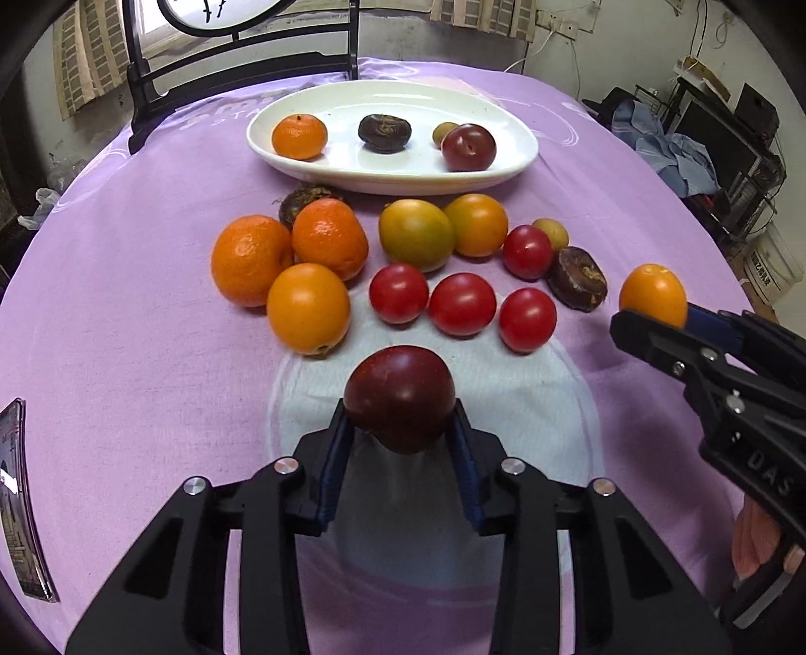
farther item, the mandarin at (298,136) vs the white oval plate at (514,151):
white oval plate
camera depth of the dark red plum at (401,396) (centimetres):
9.6
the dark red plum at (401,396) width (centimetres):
3.7
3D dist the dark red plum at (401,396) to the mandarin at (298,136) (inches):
8.0
